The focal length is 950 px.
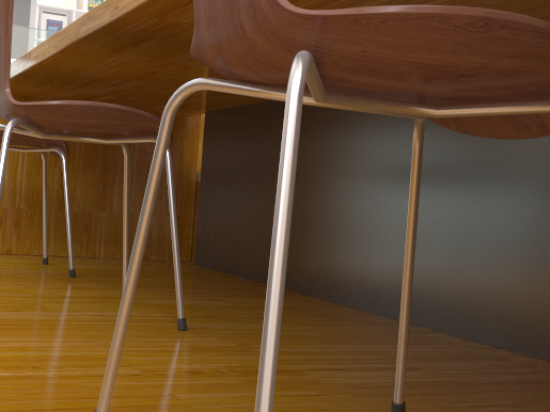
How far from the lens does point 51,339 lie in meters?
1.56

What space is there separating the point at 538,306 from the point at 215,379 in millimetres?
687

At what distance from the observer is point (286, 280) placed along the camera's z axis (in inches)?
107

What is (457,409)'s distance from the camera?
3.98 feet

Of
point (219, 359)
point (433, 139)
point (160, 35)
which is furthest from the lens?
point (433, 139)

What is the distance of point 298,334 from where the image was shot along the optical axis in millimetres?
1812

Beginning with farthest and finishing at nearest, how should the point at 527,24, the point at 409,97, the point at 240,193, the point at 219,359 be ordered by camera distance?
the point at 240,193
the point at 219,359
the point at 409,97
the point at 527,24

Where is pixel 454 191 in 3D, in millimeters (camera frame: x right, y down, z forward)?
(377, -30, 1974)

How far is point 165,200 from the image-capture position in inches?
140

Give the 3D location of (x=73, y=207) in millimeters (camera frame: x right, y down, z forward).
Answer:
(-717, 6, 3420)

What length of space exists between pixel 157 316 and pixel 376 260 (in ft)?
1.90

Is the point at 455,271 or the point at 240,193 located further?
the point at 240,193

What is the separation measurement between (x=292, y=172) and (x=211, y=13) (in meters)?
0.25

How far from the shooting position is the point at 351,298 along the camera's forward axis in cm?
235

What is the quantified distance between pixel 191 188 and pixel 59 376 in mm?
2346

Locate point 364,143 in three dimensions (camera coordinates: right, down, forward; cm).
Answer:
(22, -15, 235)

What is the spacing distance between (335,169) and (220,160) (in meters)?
0.87

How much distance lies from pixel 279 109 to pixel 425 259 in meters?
0.94

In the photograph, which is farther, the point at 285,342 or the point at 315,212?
the point at 315,212

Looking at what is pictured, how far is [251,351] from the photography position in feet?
5.15

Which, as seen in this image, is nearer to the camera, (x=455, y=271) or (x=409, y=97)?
(x=409, y=97)

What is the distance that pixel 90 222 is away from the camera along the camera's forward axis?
3.44 meters

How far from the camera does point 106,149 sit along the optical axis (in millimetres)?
3459
